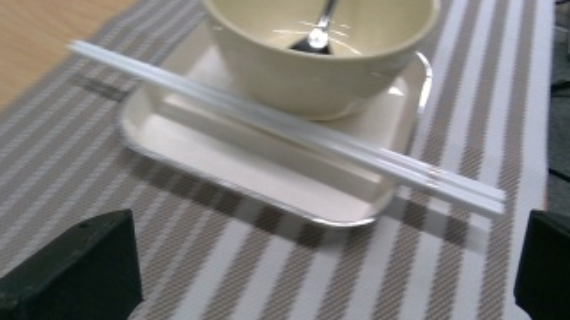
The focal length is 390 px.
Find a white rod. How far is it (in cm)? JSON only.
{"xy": [450, 186], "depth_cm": 18.4}
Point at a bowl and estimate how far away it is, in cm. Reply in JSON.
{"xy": [319, 87], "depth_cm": 17.8}
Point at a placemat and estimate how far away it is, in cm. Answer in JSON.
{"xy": [298, 317], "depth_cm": 16.9}
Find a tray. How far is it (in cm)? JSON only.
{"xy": [301, 179], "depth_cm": 20.7}
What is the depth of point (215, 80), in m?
0.242
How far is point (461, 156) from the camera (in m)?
0.227
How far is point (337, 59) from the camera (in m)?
0.160
